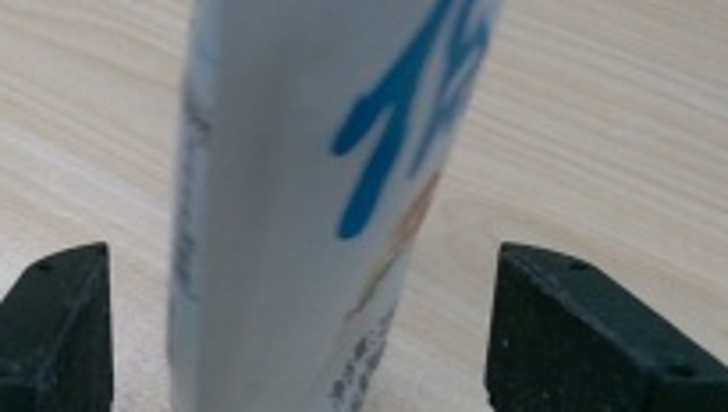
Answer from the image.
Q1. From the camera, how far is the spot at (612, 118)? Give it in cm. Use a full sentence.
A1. The distance between the lens and the spot at (612, 118) is 28.2 cm.

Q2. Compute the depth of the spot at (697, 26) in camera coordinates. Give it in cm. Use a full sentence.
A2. Along the camera's viewing axis, the spot at (697, 26) is 33.8 cm out.

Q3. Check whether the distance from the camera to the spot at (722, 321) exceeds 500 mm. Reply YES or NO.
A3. NO

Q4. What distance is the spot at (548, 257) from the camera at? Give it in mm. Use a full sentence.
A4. The spot at (548, 257) is at a depth of 101 mm.

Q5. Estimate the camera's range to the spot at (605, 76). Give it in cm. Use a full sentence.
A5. The distance between the lens and the spot at (605, 76) is 30.0 cm.

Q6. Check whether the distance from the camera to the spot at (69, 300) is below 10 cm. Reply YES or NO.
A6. YES

